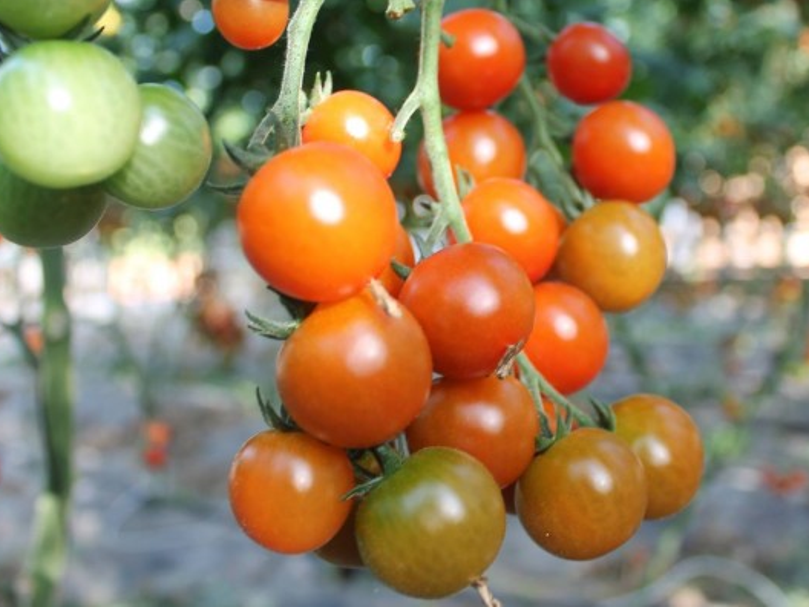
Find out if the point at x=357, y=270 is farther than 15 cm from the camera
Yes
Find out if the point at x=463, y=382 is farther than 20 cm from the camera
Yes
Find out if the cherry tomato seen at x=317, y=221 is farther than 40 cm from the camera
No
